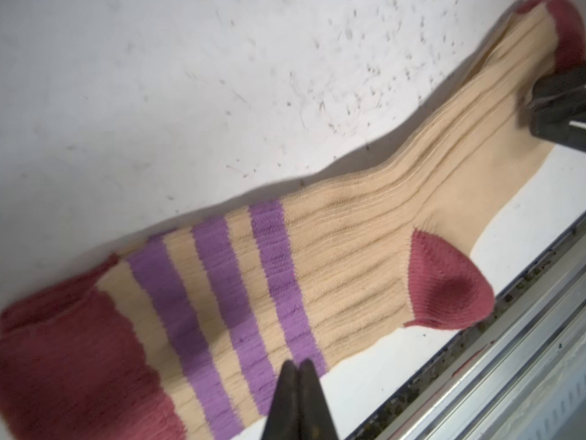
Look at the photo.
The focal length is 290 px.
[request] Of the point at [487, 232] and the point at [506, 86], which sits deeper in the scene?
[reply] The more distant is the point at [487, 232].
[request] please estimate depth for the point at [469, 67]
Use cm.
[reply] Depth: 15 cm.
[request] Please tell me the depth of the point at [262, 129] as seen from the camera. Use cm.
[reply] Depth: 12 cm.
[request] How far is the point at [70, 319] to the point at [297, 291]? Use cm.
[reply] Roughly 8 cm.
[request] the point at [18, 20] or the point at [297, 291] nearer to camera
[reply] the point at [18, 20]
[request] How far from the camera would you say the point at [70, 319] is? Use cm.
[reply] It's 10 cm away.
[request] The point at [262, 129] is how far from the point at [469, 67]? Use cm.
[reply] The distance is about 12 cm.
